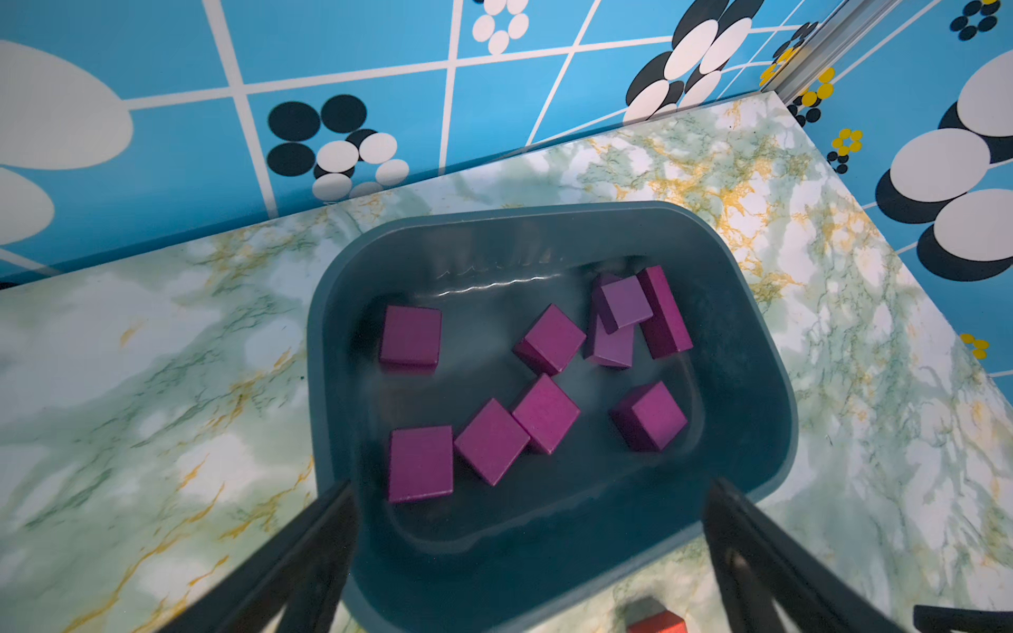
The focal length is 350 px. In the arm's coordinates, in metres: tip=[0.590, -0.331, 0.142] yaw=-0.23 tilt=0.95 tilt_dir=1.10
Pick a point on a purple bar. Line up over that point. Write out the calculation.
Purple bar: at (494, 438)
Spot straight below the gripper: (458, 486)
Gap right in the image: about 0.012 m
Gap up in the image: about 0.021 m
Image right, in the arm's axes = (cos(yaw), sin(yaw)) = (cos(-0.23), sin(-0.23)) = (0.974, -0.228)
Image up, in the arm's axes = (-sin(yaw), cos(yaw)) = (0.228, 0.974)
Move = gap right * image right + gap up * image up = 0.012 * (0.974, -0.228) + 0.021 * (0.228, 0.974) = (0.016, 0.018) m
Goal = tip + move = (0.590, -0.331) + (0.016, 0.018) = (0.606, -0.313) m
Distance to move = sqrt(0.016^2 + 0.018^2) = 0.024 m
Already lined up (within 0.02 m)? 0.024 >= 0.02, so no
